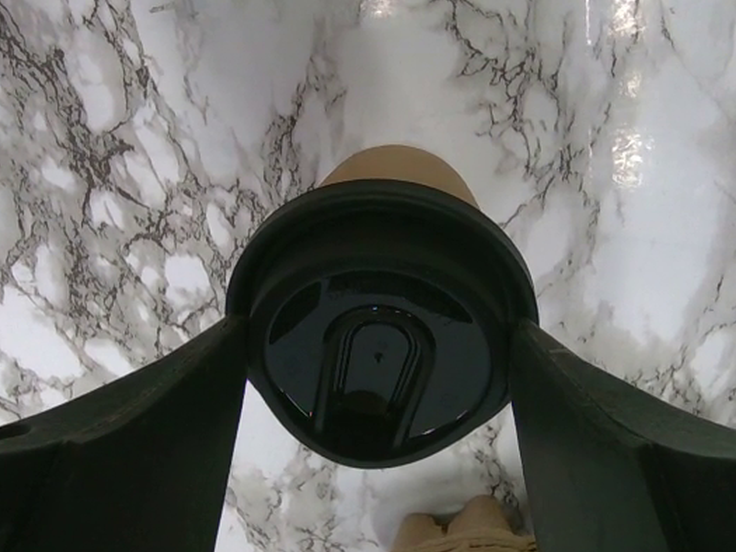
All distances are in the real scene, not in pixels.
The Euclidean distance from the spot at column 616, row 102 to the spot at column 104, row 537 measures 21.2 centimeters.
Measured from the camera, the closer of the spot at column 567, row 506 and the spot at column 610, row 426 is the spot at column 610, row 426.
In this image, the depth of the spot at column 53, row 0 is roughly 21.1 centimeters.
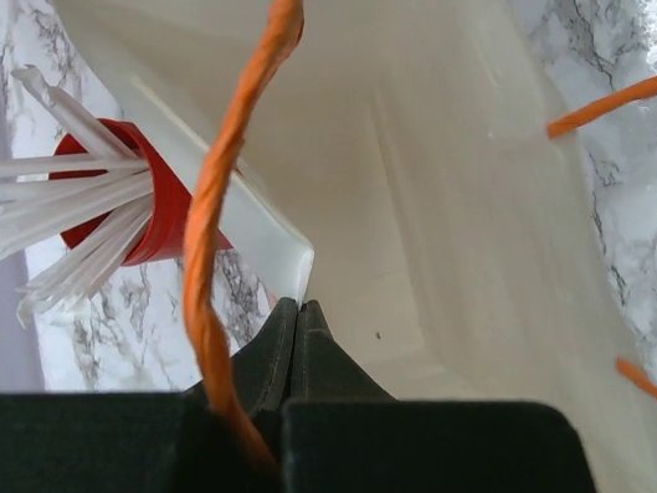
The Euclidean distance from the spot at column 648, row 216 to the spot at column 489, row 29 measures 18.2 centimeters.
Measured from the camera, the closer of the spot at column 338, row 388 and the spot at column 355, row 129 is the spot at column 338, row 388.
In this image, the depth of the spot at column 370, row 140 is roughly 38.0 centimeters.
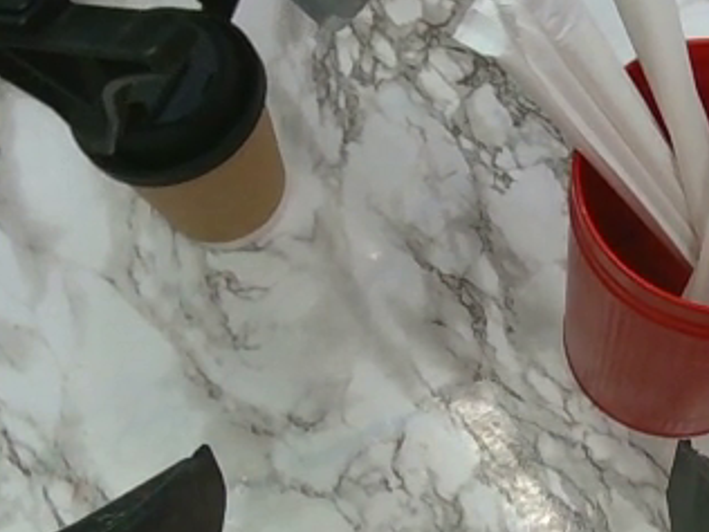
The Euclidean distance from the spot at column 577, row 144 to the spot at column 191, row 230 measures 22.5 centimeters.
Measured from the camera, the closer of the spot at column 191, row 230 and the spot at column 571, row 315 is the spot at column 571, row 315.
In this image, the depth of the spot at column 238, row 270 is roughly 48.0 centimeters.
